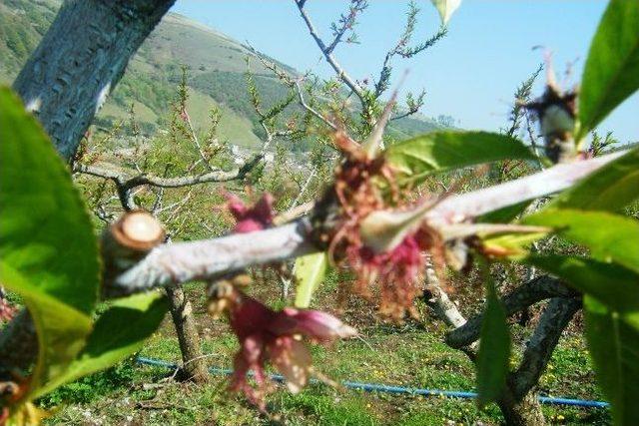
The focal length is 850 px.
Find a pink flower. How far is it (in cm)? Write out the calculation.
Pixel: (276, 342)
Edge pixels: (240, 348), (355, 331)
Size in pixels = √((355 - 240)² + (348 - 331)²) = 116 px
True size ≈ 2.6 cm
Depth = focal length × true size / size in pixels = 850 × 2.6 / 116 = 19.1 cm
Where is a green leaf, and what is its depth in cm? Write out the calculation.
Pixel: (451, 153)
Edge pixels: (387, 160), (527, 148)
Size in pixels = √((527 - 387)² + (160 - 148)²) = 141 px
True size ≈ 3.2 cm
Depth = focal length × true size / size in pixels = 850 × 3.2 / 141 = 19.3 cm
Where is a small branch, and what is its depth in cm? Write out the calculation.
Pixel: (301, 239)
Edge pixels: (109, 283), (616, 156)
Size in pixels = √((616 - 109)² + (283 - 156)²) = 523 px
True size ≈ 10.4 cm
Depth = focal length × true size / size in pixels = 850 × 10.4 / 523 = 16.9 cm
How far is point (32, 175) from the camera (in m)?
0.155
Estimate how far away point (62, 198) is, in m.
0.157
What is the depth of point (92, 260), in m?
0.162
